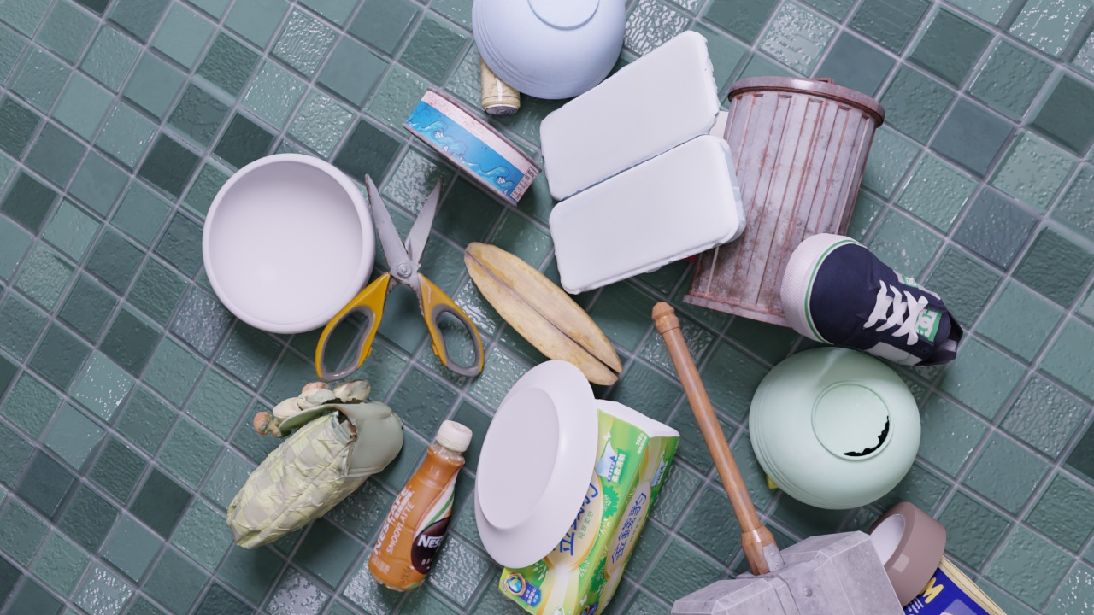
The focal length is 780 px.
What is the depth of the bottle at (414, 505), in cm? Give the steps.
Opposite edges: (462, 424), (388, 588)
Actual size ≈ 17.7 cm
Apparent size = sqrt((462 - 388)^2 + (588 - 424)^2) = 180 px
Distance from the camera = focal length * actual size / apparent size = 780 * 17.7 / 180 = 76.7 cm
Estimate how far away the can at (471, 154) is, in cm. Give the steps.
Opposite edges: (417, 103), (529, 187)
Actual size ≈ 13.1 cm
Apparent size = sqrt((529 - 417)^2 + (187 - 103)^2) = 140 px
Distance from the camera = focal length * actual size / apparent size = 780 * 13.1 / 140 = 73.0 cm
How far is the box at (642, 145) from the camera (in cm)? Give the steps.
Opposite edges: (615, 72), (658, 268)
Actual size ≈ 18.0 cm
Apparent size = sqrt((658 - 615)^2 + (268 - 72)^2) = 201 px
Distance from the camera = focal length * actual size / apparent size = 780 * 18.0 / 201 = 69.9 cm
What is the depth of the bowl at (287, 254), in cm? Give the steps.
Opposite edges: (287, 153), (287, 334)
Actual size ≈ 18.2 cm
Apparent size = 334 - 153 = 181 px
Distance from the camera = focal length * actual size / apparent size = 780 * 18.2 / 181 = 78.4 cm
